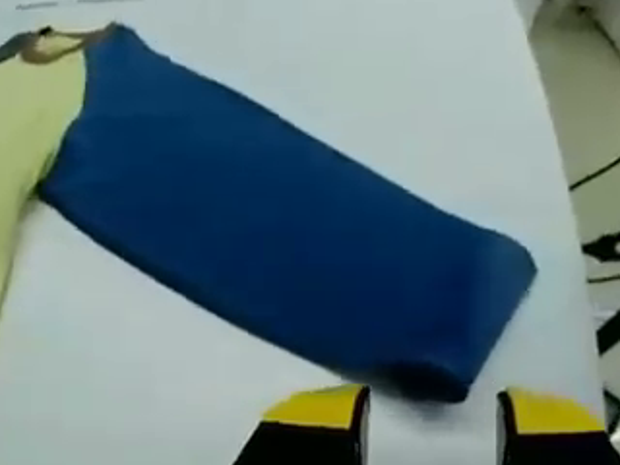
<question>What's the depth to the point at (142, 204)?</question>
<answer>About 0.208 metres</answer>
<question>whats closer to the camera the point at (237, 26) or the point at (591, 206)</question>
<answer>The point at (237, 26)</answer>
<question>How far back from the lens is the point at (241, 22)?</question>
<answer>About 0.352 metres</answer>
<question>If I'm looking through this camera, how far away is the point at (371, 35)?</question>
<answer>About 0.335 metres</answer>
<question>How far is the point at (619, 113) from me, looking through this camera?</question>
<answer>About 1.608 metres</answer>
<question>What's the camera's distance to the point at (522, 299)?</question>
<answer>About 0.168 metres</answer>
